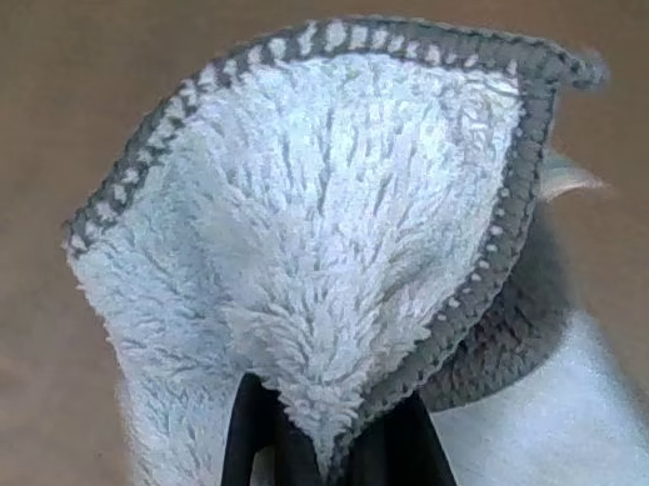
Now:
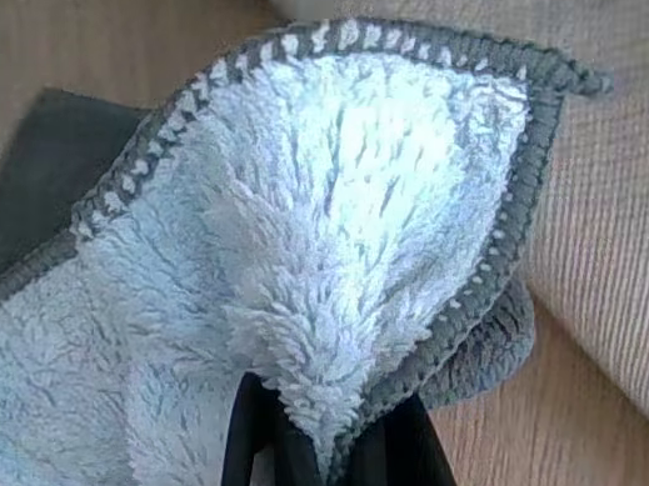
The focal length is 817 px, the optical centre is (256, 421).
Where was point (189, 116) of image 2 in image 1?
moved
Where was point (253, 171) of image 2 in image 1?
moved
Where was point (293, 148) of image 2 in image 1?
moved
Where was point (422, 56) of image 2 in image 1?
moved
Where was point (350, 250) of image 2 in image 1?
moved
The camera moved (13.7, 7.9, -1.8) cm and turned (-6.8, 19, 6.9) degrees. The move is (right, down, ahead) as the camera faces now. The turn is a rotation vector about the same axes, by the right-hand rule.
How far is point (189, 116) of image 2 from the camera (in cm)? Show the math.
In image 1: it moved, so can't triangulate
Depth by eye ~ 10.1 cm
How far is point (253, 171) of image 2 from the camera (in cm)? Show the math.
In image 1: it moved, so can't triangulate
Depth by eye ~ 9.9 cm
